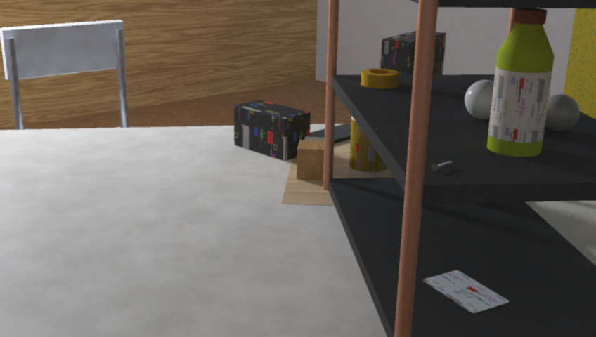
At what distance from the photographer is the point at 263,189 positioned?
1145 millimetres

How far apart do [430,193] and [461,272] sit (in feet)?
0.83

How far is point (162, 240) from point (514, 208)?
0.52 m

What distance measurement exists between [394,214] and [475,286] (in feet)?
0.73

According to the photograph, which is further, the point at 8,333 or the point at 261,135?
the point at 261,135

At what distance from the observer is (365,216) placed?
1.00m

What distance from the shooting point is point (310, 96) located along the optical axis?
204.27 inches

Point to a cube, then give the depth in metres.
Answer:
[310, 160], 1.183 metres

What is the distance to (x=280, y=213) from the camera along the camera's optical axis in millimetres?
1052

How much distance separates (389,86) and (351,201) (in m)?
0.18

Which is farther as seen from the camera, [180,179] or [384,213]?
[180,179]

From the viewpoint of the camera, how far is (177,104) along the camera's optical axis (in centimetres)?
486.1

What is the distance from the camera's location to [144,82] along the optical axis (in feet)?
15.61

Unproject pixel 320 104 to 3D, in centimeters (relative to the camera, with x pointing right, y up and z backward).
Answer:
(15.7, 45.8, -496.1)

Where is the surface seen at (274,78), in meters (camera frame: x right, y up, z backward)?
(-0.185, 0.711, -5.492)

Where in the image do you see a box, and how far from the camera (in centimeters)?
[270, 128], 129.5 centimeters

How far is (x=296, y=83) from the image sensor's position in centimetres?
561.0

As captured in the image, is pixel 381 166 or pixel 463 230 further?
pixel 381 166

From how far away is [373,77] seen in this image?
99.9cm
